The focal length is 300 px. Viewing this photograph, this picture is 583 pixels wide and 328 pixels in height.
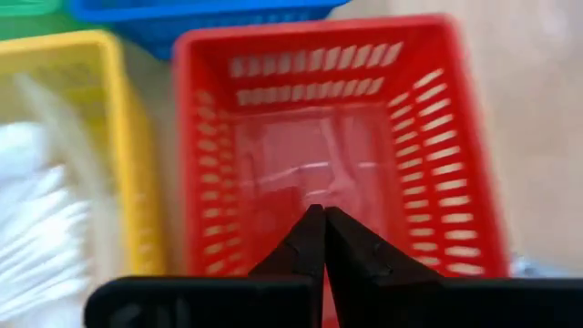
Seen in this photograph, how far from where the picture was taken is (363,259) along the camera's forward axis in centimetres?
6.7

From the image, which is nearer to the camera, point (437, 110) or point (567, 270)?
point (437, 110)

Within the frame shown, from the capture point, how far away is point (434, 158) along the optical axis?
13.5 cm

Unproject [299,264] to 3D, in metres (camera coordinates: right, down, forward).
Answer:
(0.001, 0.021, 0.064)

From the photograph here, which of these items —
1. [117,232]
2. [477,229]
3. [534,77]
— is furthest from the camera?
[534,77]

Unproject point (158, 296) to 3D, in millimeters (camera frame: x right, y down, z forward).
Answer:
(-16, 16, 36)

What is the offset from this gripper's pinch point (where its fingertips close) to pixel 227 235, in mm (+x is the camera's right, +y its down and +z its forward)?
(-40, 13, 26)

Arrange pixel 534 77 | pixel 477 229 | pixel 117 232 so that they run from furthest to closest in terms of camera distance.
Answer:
pixel 534 77, pixel 117 232, pixel 477 229

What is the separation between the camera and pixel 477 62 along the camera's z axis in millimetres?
179

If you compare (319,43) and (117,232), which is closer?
(319,43)

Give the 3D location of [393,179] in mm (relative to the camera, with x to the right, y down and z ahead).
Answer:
(56, 8, 165)

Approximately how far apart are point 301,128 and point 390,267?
11.2 cm

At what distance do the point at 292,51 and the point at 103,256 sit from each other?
129 mm

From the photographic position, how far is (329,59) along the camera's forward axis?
129 mm

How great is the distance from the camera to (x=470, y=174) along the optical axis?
0.116 m

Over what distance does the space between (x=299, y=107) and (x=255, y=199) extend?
56 mm

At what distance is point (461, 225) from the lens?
0.410 feet

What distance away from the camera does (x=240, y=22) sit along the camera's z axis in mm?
120

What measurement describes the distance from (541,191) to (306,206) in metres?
0.136

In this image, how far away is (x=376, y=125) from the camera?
168 millimetres

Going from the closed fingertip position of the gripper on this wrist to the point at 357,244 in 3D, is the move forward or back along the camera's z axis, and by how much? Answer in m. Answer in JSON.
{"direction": "back", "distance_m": 0.035}

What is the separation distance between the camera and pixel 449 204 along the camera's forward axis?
130 mm

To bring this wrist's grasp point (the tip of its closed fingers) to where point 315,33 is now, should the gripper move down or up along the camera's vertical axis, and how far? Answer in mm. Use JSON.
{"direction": "up", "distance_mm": 69}

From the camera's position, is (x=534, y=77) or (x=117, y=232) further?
(x=534, y=77)

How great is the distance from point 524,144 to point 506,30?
0.073m

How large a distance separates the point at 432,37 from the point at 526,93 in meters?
0.102

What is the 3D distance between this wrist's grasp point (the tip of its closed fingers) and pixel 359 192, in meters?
0.060
